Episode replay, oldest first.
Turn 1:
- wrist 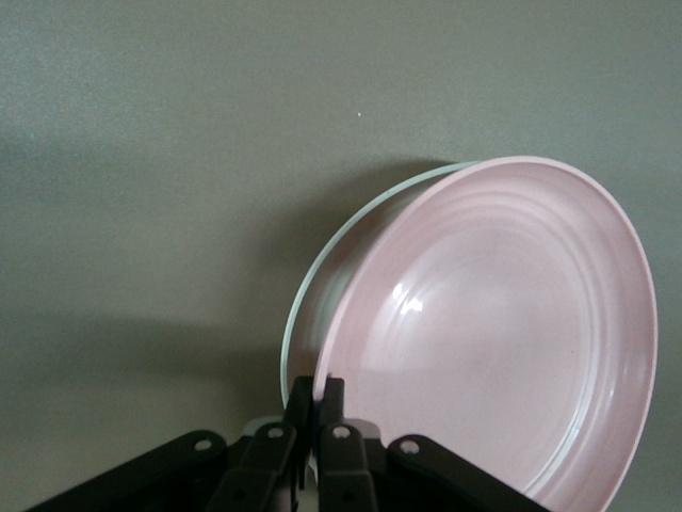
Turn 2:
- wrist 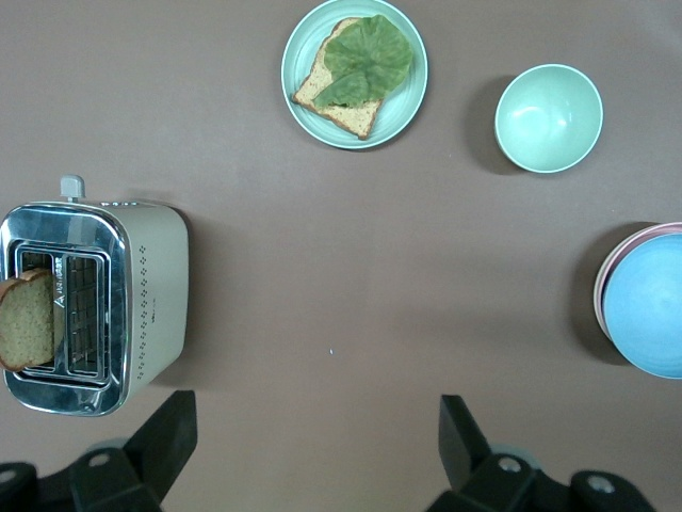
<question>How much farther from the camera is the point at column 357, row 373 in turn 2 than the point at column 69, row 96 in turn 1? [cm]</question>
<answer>47 centimetres</answer>
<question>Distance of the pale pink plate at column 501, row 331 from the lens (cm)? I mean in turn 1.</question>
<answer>21 centimetres</answer>
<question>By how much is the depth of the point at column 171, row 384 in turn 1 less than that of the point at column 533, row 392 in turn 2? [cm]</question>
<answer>42 centimetres</answer>
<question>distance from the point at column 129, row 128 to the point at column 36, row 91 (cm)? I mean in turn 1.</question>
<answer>4 centimetres</answer>
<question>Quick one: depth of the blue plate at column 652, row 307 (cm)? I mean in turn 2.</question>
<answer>58 centimetres</answer>
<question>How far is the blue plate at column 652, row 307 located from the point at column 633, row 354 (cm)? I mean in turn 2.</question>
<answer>7 centimetres</answer>
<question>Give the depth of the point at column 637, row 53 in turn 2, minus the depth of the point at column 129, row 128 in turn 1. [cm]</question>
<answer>38 centimetres</answer>
